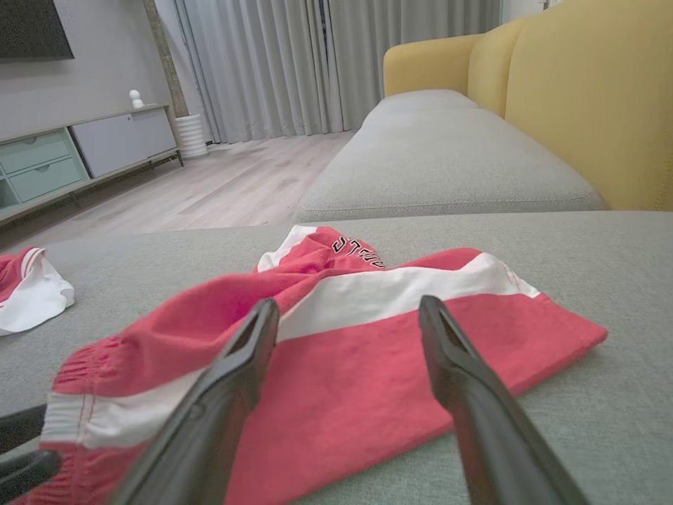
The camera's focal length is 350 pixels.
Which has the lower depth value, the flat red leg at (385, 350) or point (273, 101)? flat red leg at (385, 350)
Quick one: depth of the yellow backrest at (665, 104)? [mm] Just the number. 466
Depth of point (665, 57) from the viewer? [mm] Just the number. 463
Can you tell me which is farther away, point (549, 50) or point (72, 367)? point (549, 50)
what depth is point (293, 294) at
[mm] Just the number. 211
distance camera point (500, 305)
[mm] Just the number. 210
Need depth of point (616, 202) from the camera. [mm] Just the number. 565
